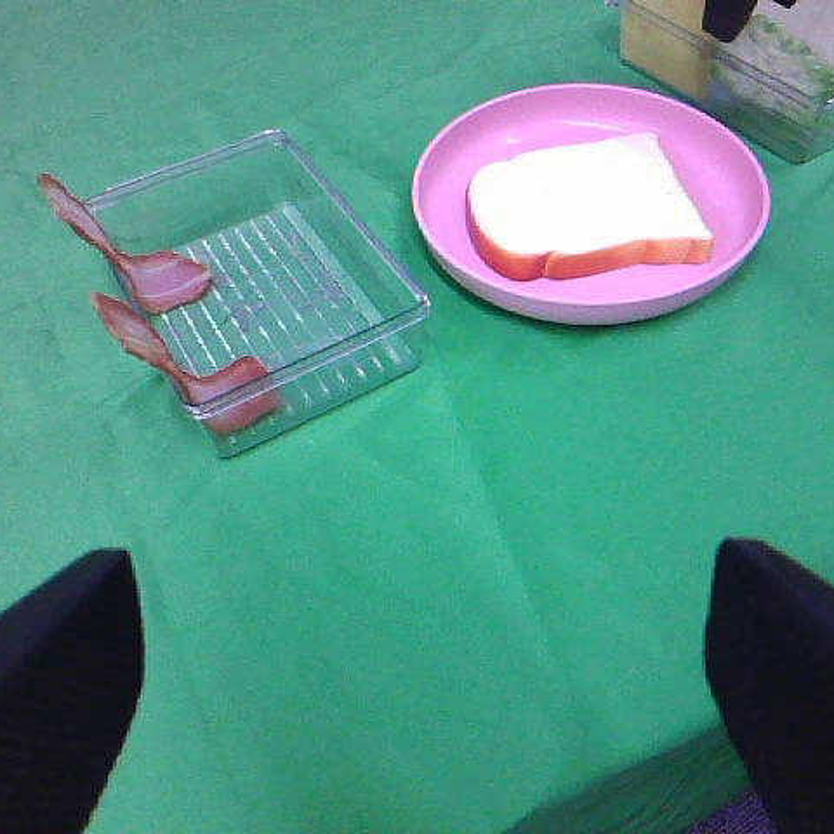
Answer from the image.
The side-to-side move that centers the gripper on the top bread slice at [591, 207] is 4 in right.
The camera sees the top bread slice at [591, 207] at a depth of 20 in.
